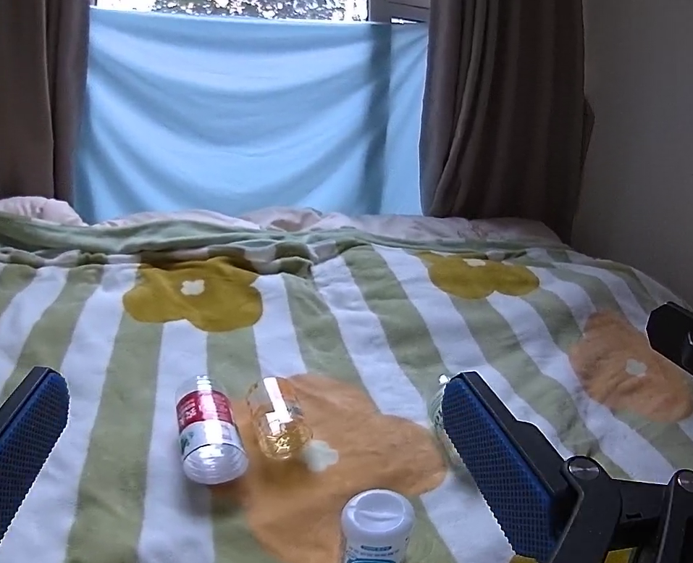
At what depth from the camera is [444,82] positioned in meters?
1.299

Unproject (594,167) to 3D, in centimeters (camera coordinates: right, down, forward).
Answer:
(93.8, -39.4, 143.7)

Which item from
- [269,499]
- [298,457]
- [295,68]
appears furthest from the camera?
[295,68]

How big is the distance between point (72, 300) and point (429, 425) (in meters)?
0.621

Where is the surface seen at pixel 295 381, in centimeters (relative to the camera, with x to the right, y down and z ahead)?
(-7.1, 14.5, 64.0)

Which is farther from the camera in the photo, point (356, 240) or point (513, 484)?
point (356, 240)

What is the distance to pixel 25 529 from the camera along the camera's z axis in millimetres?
306

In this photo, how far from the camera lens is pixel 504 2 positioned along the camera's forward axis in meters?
1.248

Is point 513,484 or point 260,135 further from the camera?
point 260,135

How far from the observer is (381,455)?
0.520 m

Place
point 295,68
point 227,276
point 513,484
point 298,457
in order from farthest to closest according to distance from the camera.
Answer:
1. point 295,68
2. point 227,276
3. point 298,457
4. point 513,484

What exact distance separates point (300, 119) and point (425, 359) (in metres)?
0.928

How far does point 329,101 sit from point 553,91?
2.757ft

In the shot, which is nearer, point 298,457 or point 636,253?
point 298,457

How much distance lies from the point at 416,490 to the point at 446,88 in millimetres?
1204

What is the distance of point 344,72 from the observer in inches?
52.59

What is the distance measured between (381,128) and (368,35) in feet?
1.058

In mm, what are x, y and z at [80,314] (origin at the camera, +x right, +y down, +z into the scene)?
(-436, 60, 648)

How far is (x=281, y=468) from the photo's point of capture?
18.71 inches

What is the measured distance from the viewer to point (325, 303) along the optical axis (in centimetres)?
84.5

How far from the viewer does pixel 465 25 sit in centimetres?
124.0

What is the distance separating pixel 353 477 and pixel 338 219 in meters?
0.795

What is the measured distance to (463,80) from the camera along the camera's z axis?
4.265 ft
